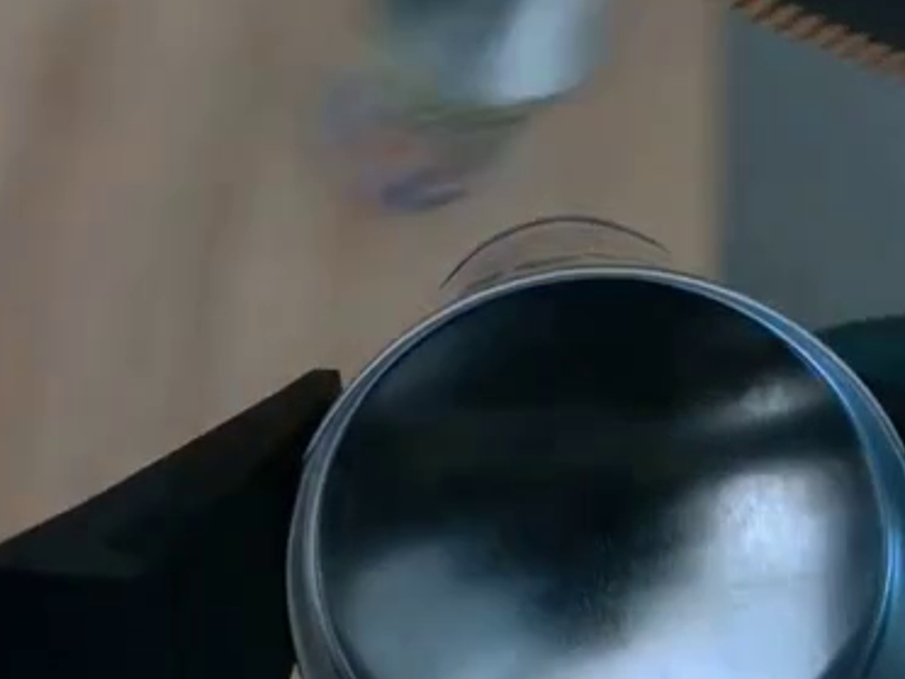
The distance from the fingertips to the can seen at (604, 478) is 0.02 meters.
